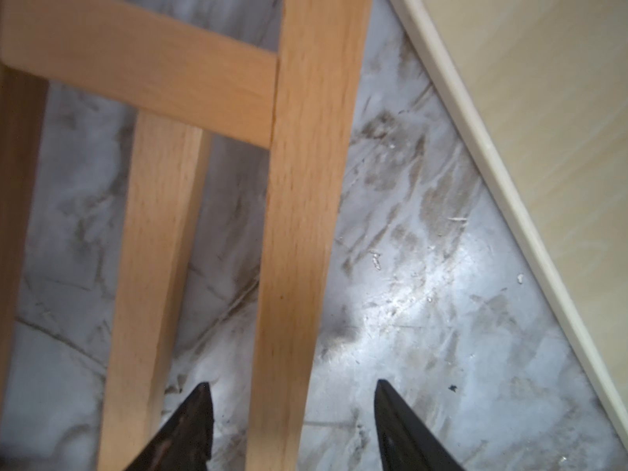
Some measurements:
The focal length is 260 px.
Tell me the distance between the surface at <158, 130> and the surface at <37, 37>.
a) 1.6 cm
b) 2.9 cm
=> b)
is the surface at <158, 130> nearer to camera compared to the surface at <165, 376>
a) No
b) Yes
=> b)
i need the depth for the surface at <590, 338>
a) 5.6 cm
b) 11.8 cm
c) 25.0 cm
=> b)
